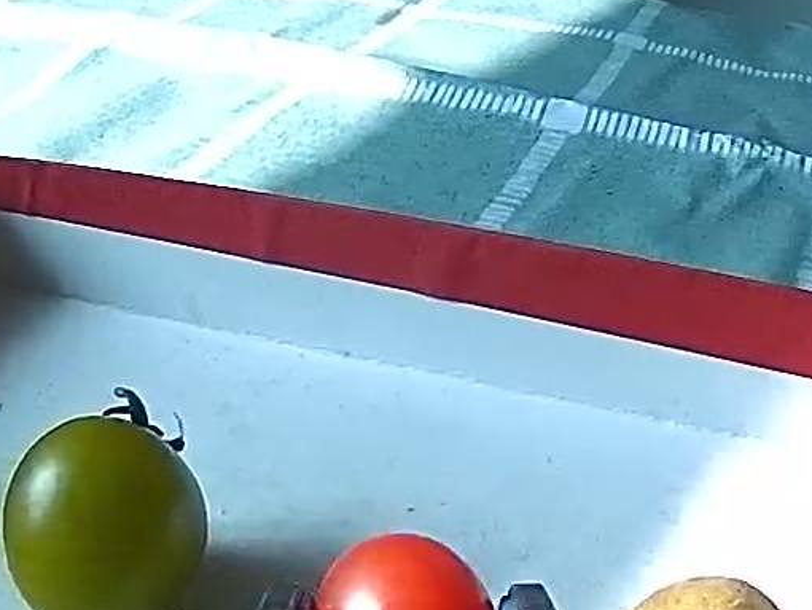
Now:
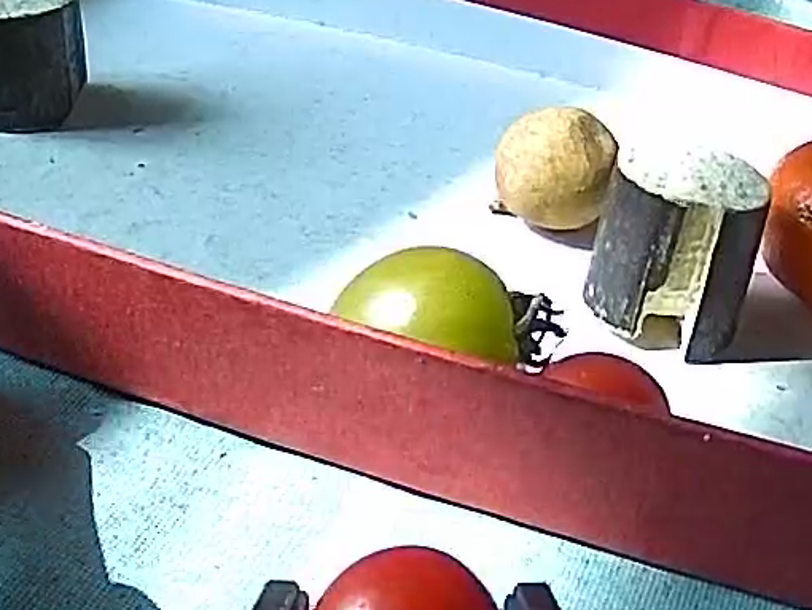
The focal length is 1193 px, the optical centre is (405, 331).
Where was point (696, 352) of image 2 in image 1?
out of view
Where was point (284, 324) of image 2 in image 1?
out of view
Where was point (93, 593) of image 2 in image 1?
out of view
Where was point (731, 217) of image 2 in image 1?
out of view
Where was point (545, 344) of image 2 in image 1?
out of view
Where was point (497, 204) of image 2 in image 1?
out of view
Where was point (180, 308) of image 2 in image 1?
out of view
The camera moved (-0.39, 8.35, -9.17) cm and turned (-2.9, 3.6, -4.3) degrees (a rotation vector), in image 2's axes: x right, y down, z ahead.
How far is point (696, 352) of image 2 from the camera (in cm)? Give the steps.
Same point in image 1: out of view, so can't triangulate
Estimated depth ≈ 23.8 cm
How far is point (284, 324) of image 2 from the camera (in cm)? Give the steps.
Same point in image 1: out of view, so can't triangulate
Estimated depth ≈ 18.2 cm
